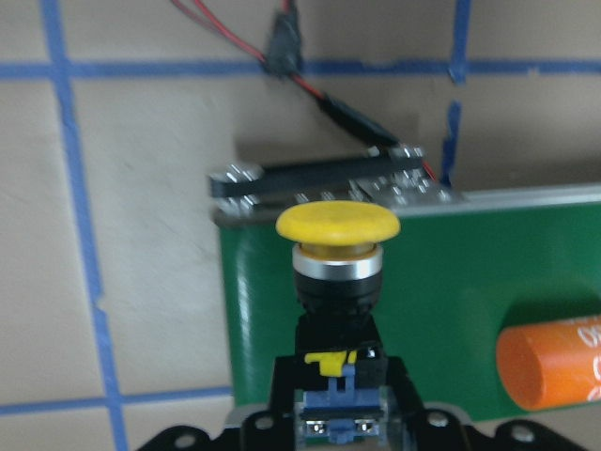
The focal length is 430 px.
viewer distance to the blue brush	No blue brush in view.
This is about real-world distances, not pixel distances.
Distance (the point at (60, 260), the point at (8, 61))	124 millimetres.
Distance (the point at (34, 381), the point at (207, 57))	260 millimetres.
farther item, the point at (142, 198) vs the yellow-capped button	The point at (142, 198).
